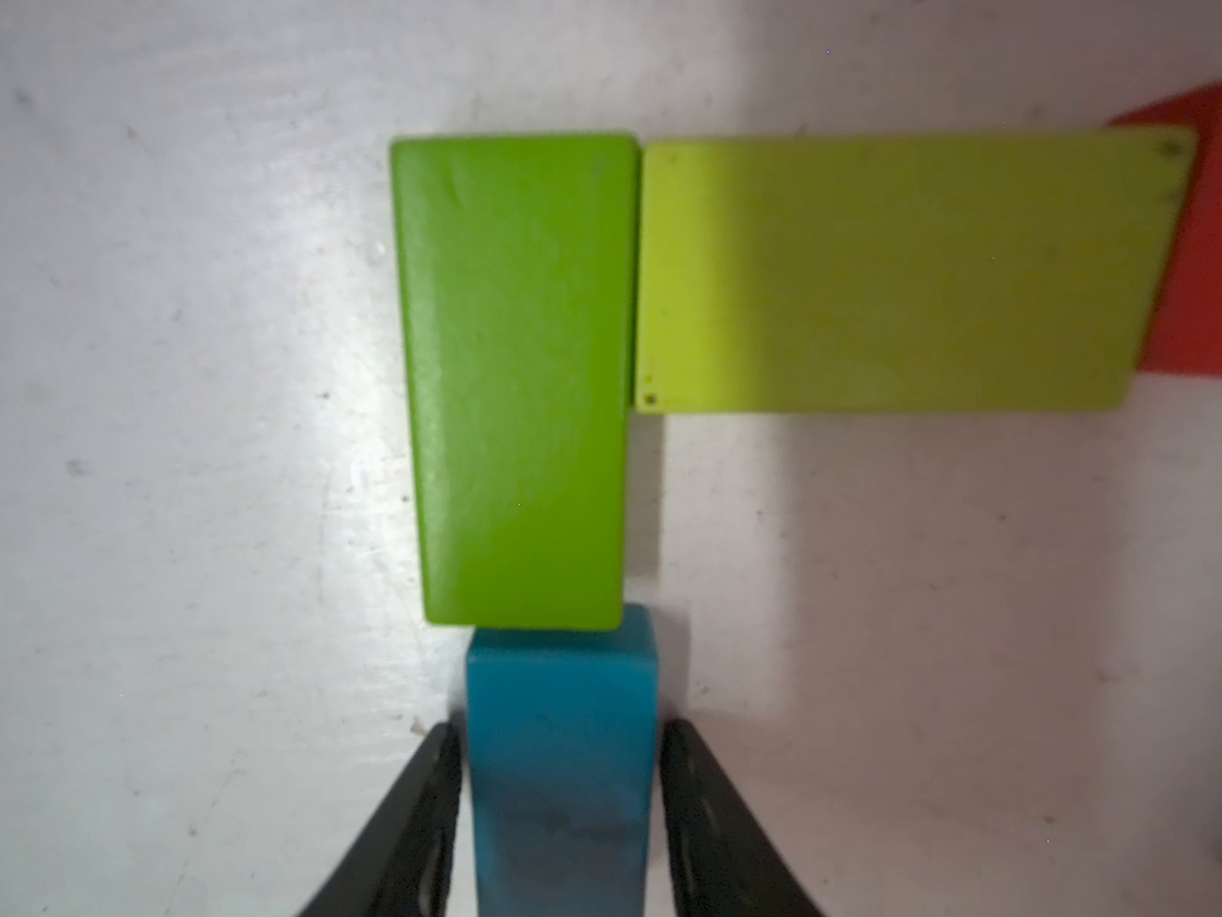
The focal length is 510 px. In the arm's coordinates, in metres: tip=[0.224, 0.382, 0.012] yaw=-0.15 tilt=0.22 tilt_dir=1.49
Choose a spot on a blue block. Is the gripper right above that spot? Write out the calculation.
Blue block: at (560, 675)
Going straight down, the gripper lands at: (571, 750)
Error right in the image ≈ -0.002 m
Error up in the image ≈ 0.024 m
Image right, in the arm's axes = (cos(yaw), sin(yaw)) = (cos(-0.15), sin(-0.15)) = (0.989, -0.149)
Image up, in the arm's axes = (-sin(yaw), cos(yaw)) = (0.149, 0.989)
Move = error right · image right + error up · image up = -0.002 · (0.989, -0.149) + 0.024 · (0.149, 0.989) = (0.002, 0.024) m
New position = tip + move = (0.224, 0.382) + (0.002, 0.024) = (0.226, 0.406) m
Distance to move = √(0.002² + 0.024²) = 0.024 m
Lined up (within 0.02 m)? 0.024 ≥ 0.02, so no
